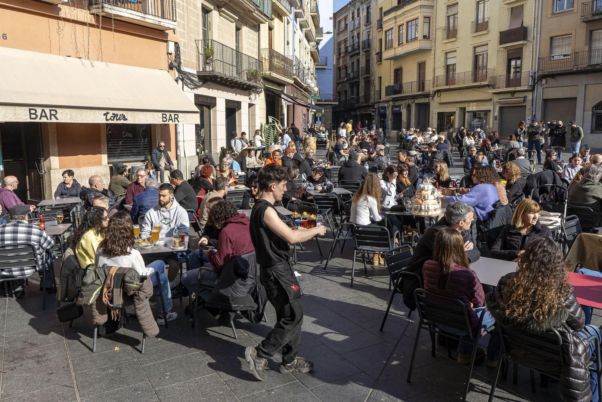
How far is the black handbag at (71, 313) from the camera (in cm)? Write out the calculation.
Endpoints: (57, 316), (82, 307)
Actual span ≈ 26.5 cm
Span in the image = √((82 − 57)² + (316 − 307)²) = 27 px
Focal length ≈ 480 px
Distance = focal length × actual span ÷ span in the image = 480 × 26.5 ÷ 27 = 471.1 cm
